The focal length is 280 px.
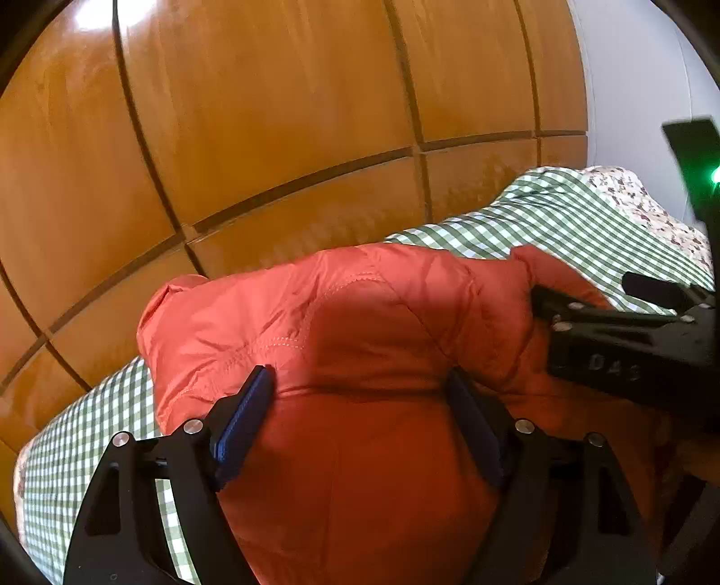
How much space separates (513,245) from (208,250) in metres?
0.46

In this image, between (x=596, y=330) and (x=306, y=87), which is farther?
(x=306, y=87)

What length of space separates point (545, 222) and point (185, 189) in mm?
577

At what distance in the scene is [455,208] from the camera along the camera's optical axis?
1.676ft

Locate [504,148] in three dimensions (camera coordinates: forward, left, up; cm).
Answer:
(47.6, -31.1, 32.3)

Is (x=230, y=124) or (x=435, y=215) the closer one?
(x=230, y=124)

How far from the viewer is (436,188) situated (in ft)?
1.53

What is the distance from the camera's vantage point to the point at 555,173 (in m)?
0.46

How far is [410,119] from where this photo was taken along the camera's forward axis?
36.6cm

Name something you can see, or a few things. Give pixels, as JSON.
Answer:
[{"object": "bunched orange quilted nylon jacket", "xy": [351, 351]}, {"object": "green light", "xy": [714, 173]}]

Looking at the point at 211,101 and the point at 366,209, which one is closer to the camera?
the point at 211,101

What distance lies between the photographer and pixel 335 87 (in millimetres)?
293

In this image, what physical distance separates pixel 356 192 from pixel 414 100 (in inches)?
7.21

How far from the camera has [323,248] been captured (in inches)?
17.01

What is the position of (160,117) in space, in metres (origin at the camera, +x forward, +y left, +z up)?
(0.212, 0.239, 0.218)

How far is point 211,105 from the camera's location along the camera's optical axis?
0.24m

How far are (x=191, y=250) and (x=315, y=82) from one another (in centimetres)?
28.5

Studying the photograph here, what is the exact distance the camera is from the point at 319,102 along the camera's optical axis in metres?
0.30
